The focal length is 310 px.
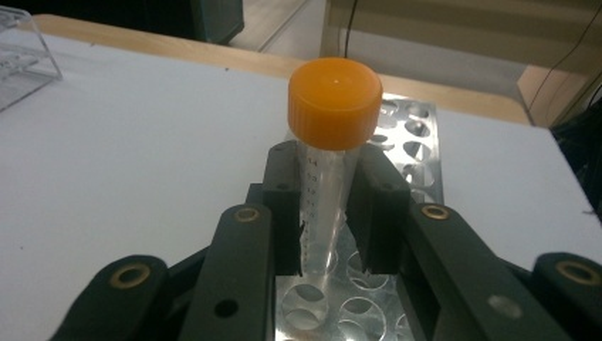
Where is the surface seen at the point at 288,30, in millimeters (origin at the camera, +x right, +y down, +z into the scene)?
(-83, -996, 2196)

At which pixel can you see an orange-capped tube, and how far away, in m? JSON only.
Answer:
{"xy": [327, 171], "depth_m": 0.070}

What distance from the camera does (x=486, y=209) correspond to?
0.27 m

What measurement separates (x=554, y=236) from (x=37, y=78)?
542mm

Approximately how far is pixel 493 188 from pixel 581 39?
1.33 metres

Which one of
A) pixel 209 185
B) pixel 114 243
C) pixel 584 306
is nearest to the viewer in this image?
pixel 584 306

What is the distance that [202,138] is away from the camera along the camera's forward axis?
30.4 centimetres

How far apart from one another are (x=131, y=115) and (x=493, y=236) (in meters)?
0.36

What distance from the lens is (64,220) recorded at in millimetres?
229

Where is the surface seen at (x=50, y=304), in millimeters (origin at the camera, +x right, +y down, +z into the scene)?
(-153, 82, 188)

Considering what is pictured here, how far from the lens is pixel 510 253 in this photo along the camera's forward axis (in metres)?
0.24

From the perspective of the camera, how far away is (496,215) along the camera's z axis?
265mm

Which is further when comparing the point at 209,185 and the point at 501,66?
the point at 501,66

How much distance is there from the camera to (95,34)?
0.49 meters

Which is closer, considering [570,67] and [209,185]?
[209,185]

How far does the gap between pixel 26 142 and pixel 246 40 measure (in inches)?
75.95

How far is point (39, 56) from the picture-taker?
336 millimetres

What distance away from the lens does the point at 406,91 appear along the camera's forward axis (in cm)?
42.5
